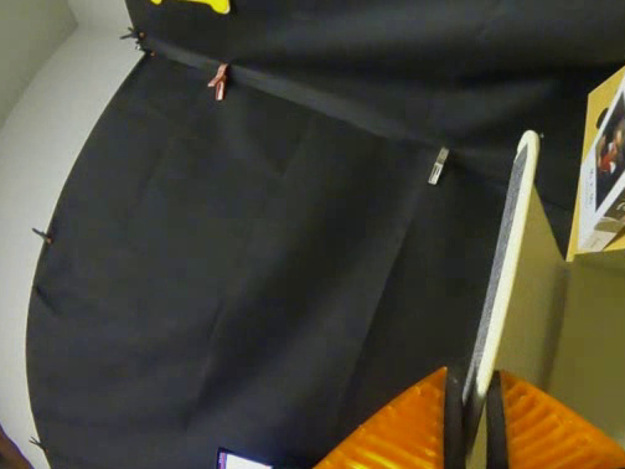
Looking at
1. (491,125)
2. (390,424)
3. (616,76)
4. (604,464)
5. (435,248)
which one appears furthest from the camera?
(435,248)

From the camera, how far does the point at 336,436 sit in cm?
95.7

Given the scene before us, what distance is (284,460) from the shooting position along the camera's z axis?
3.175 ft

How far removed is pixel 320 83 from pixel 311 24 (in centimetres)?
21.8

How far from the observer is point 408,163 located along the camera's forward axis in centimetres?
107.0

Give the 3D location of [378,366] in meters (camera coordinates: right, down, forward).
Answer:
(0.143, 0.380, 0.973)

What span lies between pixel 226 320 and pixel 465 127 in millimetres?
848

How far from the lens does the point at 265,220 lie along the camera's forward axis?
109.2cm

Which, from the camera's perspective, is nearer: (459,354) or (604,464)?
(604,464)

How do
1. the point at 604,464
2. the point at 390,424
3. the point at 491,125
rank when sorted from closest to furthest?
the point at 604,464 < the point at 390,424 < the point at 491,125

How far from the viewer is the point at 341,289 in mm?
1030

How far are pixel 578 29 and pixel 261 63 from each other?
2.730 ft

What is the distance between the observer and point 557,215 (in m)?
0.926

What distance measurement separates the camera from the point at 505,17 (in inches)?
23.89

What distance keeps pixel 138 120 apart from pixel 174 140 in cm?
18.6

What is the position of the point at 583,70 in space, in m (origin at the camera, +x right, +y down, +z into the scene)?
(0.515, -0.387, 0.617)

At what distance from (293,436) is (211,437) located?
0.248 m

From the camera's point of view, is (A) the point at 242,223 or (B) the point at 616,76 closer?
(B) the point at 616,76

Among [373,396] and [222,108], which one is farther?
[222,108]

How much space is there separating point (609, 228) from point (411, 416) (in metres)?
0.478

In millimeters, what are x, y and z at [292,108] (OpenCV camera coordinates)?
(-80, -412, 1154)

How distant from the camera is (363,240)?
104.7 cm

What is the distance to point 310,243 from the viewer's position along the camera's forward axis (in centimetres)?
106.1
